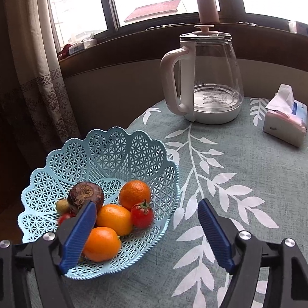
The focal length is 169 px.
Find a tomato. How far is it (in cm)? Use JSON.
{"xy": [140, 215], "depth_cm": 16.8}
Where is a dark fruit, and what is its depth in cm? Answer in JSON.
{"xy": [85, 195], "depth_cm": 17.3}
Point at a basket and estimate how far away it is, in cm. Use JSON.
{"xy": [104, 151], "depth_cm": 26.7}
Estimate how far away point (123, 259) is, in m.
0.14
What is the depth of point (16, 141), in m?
1.19
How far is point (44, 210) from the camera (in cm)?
20.4
